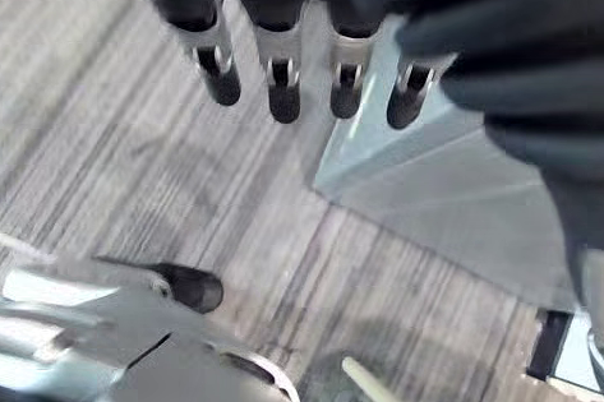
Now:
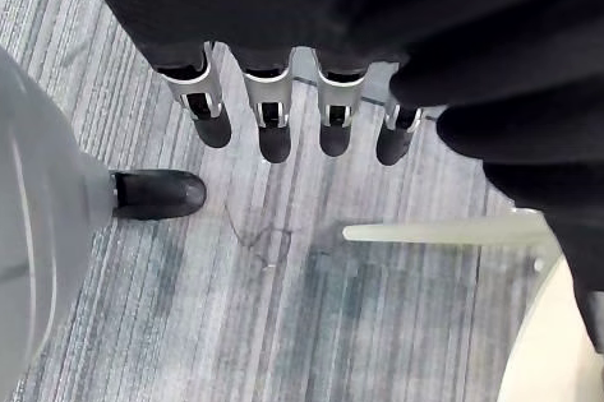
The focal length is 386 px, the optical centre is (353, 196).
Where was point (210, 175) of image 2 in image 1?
[231, 281]
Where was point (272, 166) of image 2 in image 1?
[293, 278]
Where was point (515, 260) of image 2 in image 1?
out of view
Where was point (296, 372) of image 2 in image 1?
out of view
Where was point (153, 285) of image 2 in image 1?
hidden
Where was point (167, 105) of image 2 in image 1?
[212, 206]
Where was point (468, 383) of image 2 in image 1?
out of view
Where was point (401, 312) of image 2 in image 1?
out of view
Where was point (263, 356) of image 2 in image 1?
out of view
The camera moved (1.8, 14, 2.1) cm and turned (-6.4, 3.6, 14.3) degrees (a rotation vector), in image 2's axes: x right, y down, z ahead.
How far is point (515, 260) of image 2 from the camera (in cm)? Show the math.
Same point in image 1: out of view, so can't triangulate
Estimated depth ~ 76.1 cm
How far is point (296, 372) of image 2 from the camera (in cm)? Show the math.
Same point in image 1: out of view, so can't triangulate
Estimated depth ~ 59.0 cm
